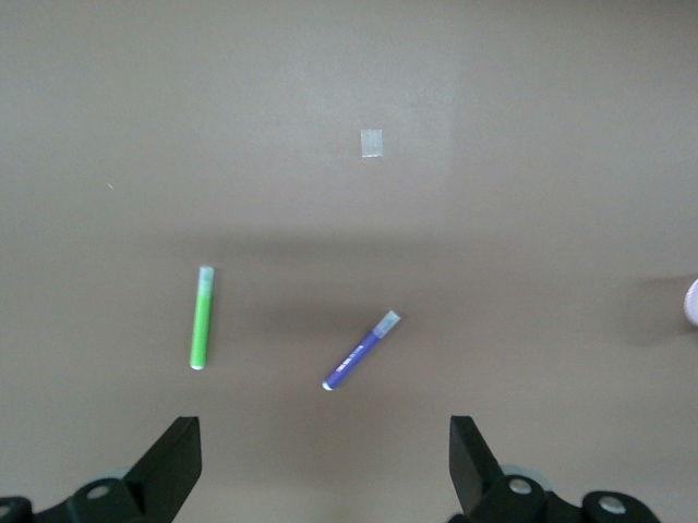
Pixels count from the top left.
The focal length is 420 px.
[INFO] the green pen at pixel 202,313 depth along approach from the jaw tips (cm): 35.8
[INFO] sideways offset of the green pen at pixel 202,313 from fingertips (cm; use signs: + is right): -17.7
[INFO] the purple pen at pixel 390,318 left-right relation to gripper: right
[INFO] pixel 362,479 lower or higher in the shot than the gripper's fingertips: lower
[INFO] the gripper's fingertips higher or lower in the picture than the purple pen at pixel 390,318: lower
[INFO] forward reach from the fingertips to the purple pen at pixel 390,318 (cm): 37.3
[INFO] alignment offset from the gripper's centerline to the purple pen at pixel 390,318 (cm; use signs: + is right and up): 5.9, -3.7
